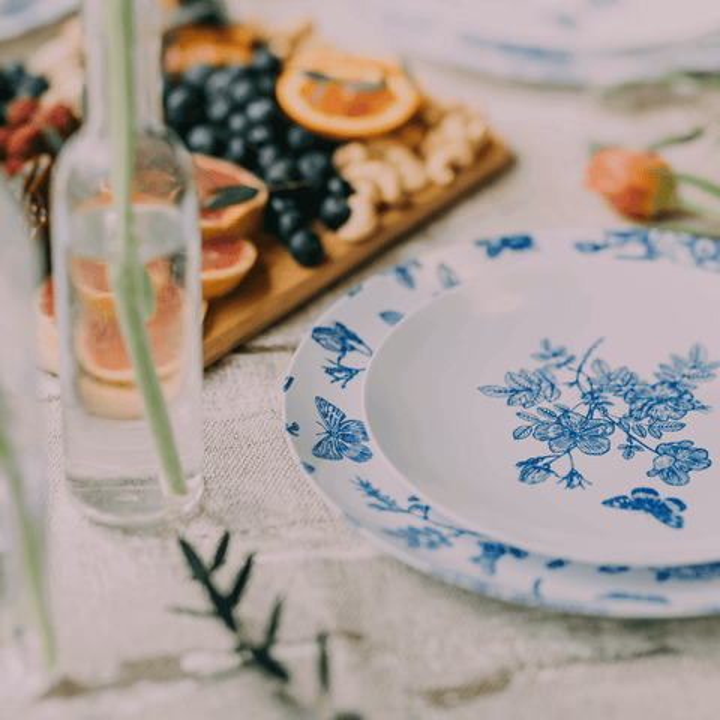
How wide must the gripper open to fit around the cashew nut at (377, 177)?
around 0.019 m
How far away from the viewer does the bunch of dark grapes sit?
around 0.657 m
The pile of nuts at (408, 162) and the fruit platter at (266, 159): distance?
around 0.080 m
I'd like the real length of the cashew nut at (377, 177), please.
around 0.033 m
